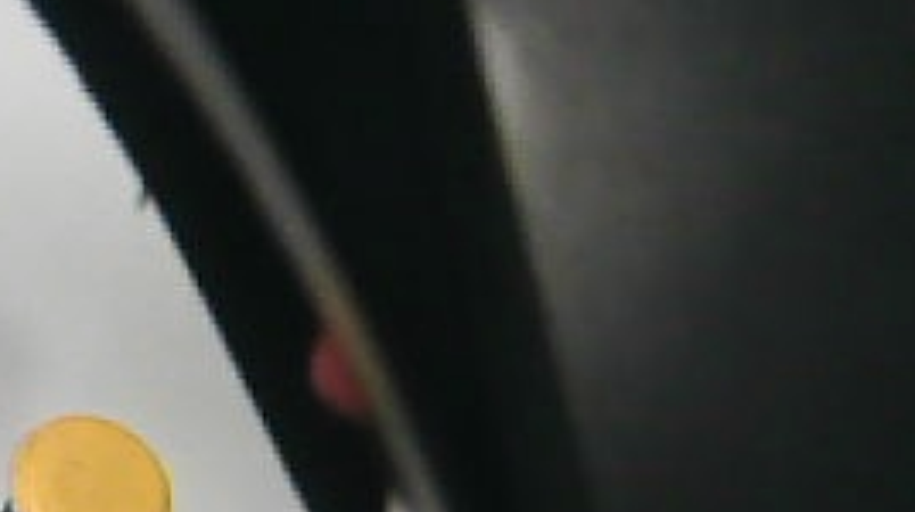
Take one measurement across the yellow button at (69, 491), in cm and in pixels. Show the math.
Actual size ≈ 3.6 cm
Endpoints: (11, 491), (169, 491)
Size in pixels = 169 − 11 = 158 px
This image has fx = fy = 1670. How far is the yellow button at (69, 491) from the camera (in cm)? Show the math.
Depth = focal length × actual size / size in pixels = 1670 × 3.6 / 158 = 38.1 cm
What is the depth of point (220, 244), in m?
0.08
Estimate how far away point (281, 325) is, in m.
0.09
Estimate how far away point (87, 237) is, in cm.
51.0
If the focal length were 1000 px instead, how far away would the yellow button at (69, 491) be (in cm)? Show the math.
Depth = focal length × actual size / size in pixels = 1000 × 3.6 / 158 = 22.8 cm
